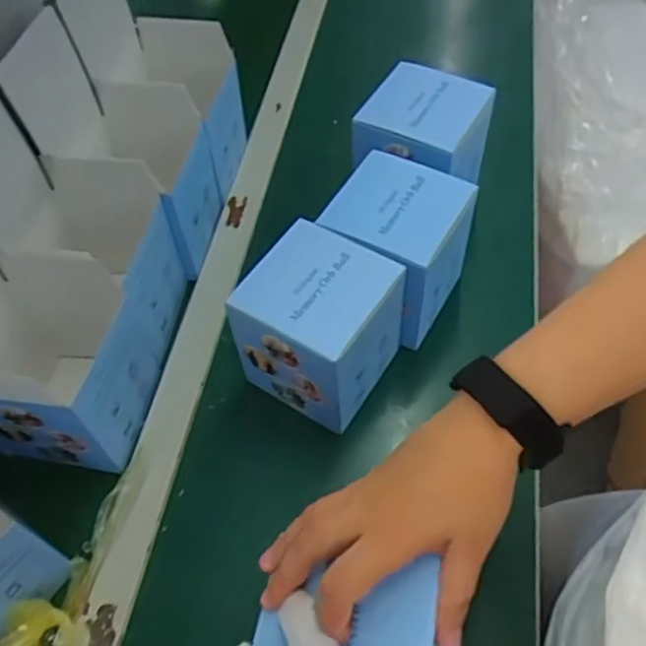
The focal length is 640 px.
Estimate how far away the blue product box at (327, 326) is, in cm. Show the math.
Opposite edges: (357, 242), (266, 393)
Real span ≈ 14.7 cm
Span in the image = sqrt((357 - 266)^2 + (393 - 242)^2) = 176 px
Depth = focal length * real span / span in the image = 640 * 14.7 / 176 = 53.5 cm
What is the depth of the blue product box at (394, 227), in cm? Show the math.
Opposite edges: (478, 186), (401, 324)
Real span ≈ 14.2 cm
Span in the image = sqrt((478 - 401)^2 + (324 - 186)^2) = 158 px
Depth = focal length * real span / span in the image = 640 * 14.2 / 158 = 57.5 cm
